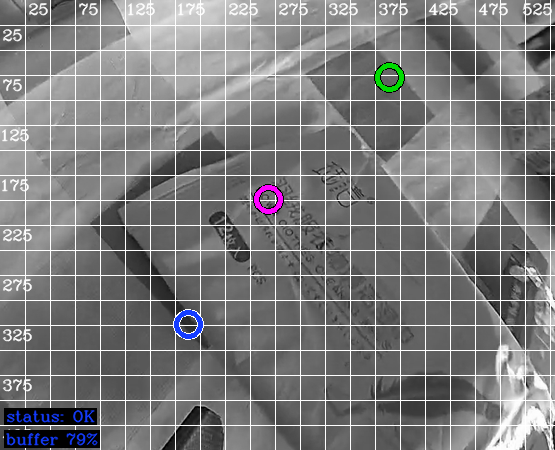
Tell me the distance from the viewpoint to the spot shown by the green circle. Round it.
Looks like 8 in.
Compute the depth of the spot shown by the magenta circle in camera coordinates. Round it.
Roughly 6 in.
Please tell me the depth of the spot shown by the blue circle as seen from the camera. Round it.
5 in, roughly.
